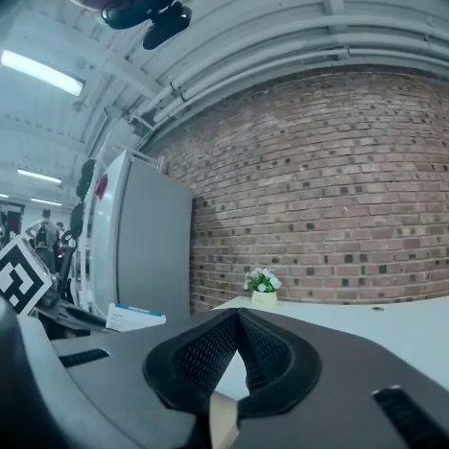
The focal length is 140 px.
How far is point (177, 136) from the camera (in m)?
1.30
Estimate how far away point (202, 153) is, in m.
1.09
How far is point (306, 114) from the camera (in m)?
0.75
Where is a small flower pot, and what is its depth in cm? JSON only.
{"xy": [266, 300], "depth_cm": 63.6}
